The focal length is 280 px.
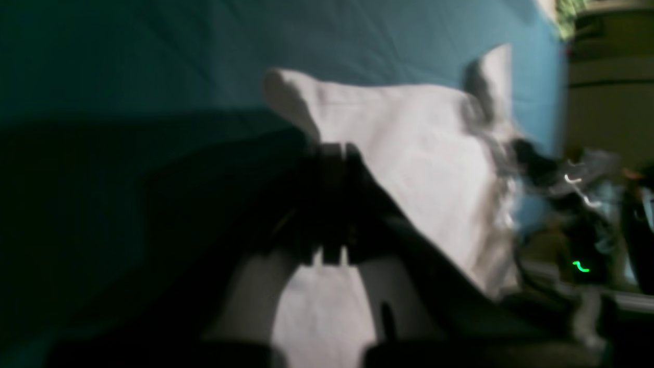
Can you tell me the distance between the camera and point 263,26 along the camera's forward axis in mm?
177

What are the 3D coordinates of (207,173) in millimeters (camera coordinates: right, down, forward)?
(-66, -6, 157)

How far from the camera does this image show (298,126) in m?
0.198

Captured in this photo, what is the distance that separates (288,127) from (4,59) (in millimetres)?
129

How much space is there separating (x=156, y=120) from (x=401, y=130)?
0.214m

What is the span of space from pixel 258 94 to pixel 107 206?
10.0 centimetres

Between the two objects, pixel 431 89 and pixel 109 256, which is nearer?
pixel 109 256

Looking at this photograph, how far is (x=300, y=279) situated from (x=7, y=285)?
14.6cm

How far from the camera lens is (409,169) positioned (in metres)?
0.297

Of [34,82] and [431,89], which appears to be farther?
[431,89]

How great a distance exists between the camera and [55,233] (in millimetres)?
115

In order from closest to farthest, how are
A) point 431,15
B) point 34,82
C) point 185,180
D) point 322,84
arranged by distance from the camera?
point 34,82, point 185,180, point 322,84, point 431,15

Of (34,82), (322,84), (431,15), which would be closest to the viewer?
(34,82)

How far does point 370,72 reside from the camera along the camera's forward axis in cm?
25.0

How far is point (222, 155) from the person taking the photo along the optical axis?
0.533 ft

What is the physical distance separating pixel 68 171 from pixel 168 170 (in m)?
0.038

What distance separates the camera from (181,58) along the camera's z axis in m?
0.146

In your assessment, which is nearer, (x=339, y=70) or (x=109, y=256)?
(x=109, y=256)

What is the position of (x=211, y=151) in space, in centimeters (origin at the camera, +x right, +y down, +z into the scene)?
(-6.4, -1.8, 15.8)

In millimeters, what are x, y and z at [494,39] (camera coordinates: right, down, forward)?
(279, -239, 468)

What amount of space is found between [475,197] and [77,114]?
44.9cm

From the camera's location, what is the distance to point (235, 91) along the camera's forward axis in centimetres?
16.6

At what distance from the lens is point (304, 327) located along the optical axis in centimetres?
21.0
